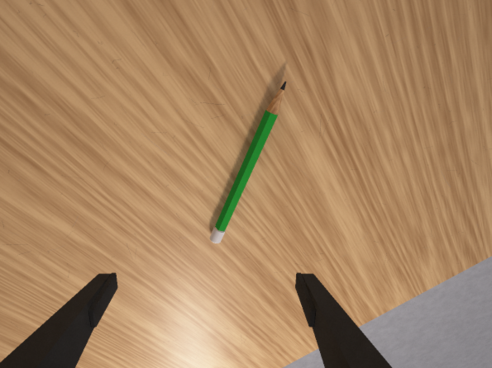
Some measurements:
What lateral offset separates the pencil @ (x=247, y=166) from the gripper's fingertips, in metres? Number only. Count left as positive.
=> -0.025
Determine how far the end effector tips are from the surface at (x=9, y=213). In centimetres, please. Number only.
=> 14.3
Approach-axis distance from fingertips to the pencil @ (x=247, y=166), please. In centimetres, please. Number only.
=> 6.5
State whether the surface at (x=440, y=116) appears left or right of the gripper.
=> right
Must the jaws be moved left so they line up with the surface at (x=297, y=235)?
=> no
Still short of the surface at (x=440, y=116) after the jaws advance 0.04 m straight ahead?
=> yes
